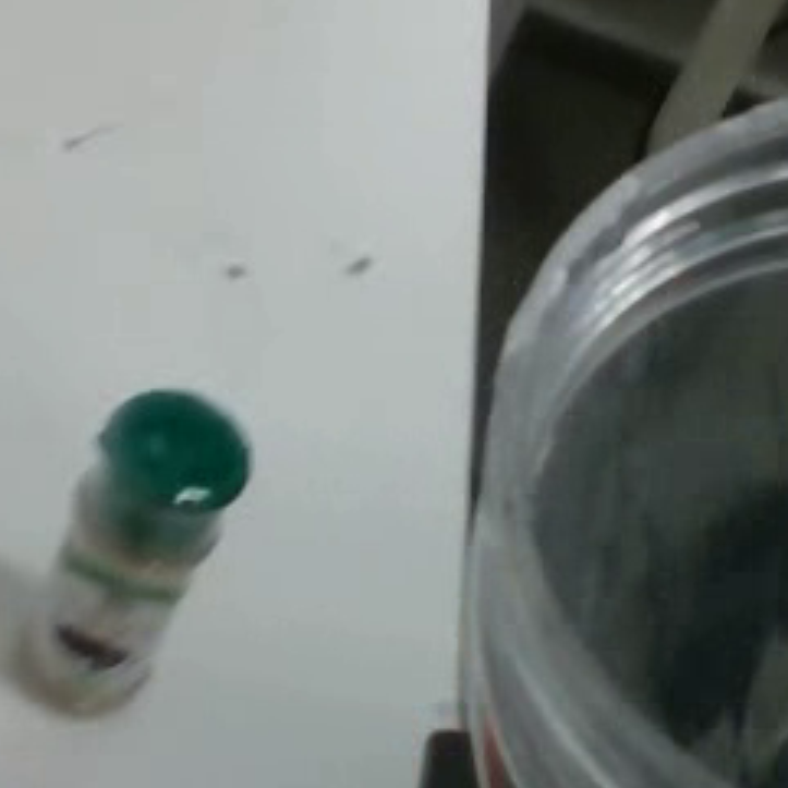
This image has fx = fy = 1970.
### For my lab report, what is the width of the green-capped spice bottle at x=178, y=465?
I'd estimate 3.2 centimetres.

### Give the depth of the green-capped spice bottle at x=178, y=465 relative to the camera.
I'd estimate 47.9 centimetres.

